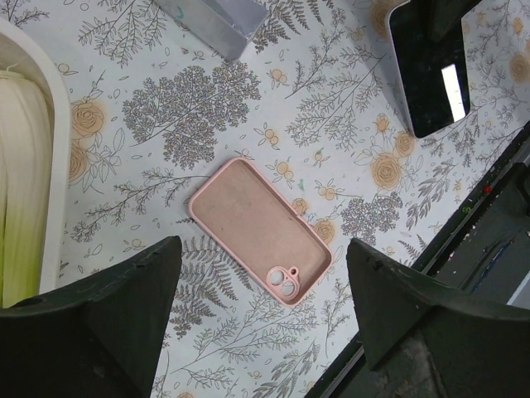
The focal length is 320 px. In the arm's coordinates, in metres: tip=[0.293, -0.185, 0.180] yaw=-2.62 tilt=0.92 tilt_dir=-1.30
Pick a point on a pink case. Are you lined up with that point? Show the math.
Pink case: at (238, 207)
Going straight down, the gripper lands at: (209, 223)
Error right in the image: about 0.026 m
Error up in the image: about 0.016 m
Image right, in the arm's axes = (cos(yaw), sin(yaw)) = (cos(-2.62), sin(-2.62)) = (-0.867, -0.498)
Image up, in the arm's axes = (-sin(yaw), cos(yaw)) = (0.498, -0.867)
Move = error right * image right + error up * image up = 0.026 * (-0.867, -0.498) + 0.016 * (0.498, -0.867) = (-0.015, -0.027) m
New position = tip + move = (0.293, -0.185) + (-0.015, -0.027) = (0.278, -0.212) m
Distance to move = sqrt((-0.015)^2 + (-0.027)^2) = 0.031 m
Lined up (within 0.02 m)? 0.031 >= 0.02, so no
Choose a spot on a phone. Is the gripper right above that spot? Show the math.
Phone: at (433, 70)
Going straight down, the gripper lands at: (209, 223)
Error right in the image: about 0.227 m
Error up in the image: about 0.164 m
Image right, in the arm's axes = (cos(yaw), sin(yaw)) = (cos(-2.62), sin(-2.62)) = (-0.867, -0.498)
Image up, in the arm's axes = (-sin(yaw), cos(yaw)) = (0.498, -0.867)
Move = error right * image right + error up * image up = 0.227 * (-0.867, -0.498) + 0.164 * (0.498, -0.867) = (-0.115, -0.255) m
New position = tip + move = (0.293, -0.185) + (-0.115, -0.255) = (0.178, -0.440) m
Distance to move = sqrt((-0.115)^2 + (-0.255)^2) = 0.280 m
Lined up (within 0.02 m)? 0.280 >= 0.02, so no
